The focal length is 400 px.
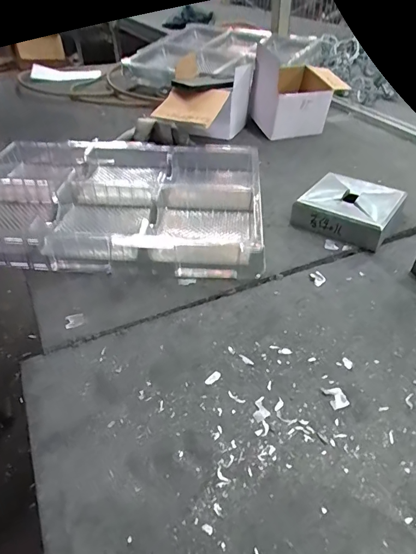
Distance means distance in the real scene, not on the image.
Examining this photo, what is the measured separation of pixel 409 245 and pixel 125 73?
941 mm

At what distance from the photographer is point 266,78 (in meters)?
0.838

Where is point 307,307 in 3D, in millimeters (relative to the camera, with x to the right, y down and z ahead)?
(117, 36, 472)

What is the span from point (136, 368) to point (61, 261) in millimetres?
198

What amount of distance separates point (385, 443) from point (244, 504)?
0.435ft

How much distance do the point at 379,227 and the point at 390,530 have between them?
36.2cm

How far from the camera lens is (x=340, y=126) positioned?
91.2 centimetres

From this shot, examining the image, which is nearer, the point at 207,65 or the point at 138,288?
the point at 138,288

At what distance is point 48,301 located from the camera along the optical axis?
46.8cm

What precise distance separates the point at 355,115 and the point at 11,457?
49.18 inches

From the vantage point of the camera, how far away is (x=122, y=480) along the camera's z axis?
32.1cm

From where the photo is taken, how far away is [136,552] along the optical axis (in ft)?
0.920

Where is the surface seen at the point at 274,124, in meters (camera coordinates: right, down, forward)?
(0.139, -0.320, 0.841)

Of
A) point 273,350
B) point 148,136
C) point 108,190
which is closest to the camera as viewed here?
point 273,350

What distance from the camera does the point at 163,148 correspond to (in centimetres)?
72.4

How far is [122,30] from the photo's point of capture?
246.8cm

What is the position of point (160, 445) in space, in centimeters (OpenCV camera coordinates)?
(-4.1, 14.5, 34.4)

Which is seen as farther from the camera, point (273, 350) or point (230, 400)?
point (273, 350)

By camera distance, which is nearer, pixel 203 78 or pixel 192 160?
pixel 192 160

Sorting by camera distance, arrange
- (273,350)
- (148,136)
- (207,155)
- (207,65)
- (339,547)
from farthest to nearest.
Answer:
1. (207,65)
2. (148,136)
3. (207,155)
4. (273,350)
5. (339,547)

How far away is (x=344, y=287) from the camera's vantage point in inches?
19.78

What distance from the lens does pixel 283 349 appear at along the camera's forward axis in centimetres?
42.3

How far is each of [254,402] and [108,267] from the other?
25.8 centimetres
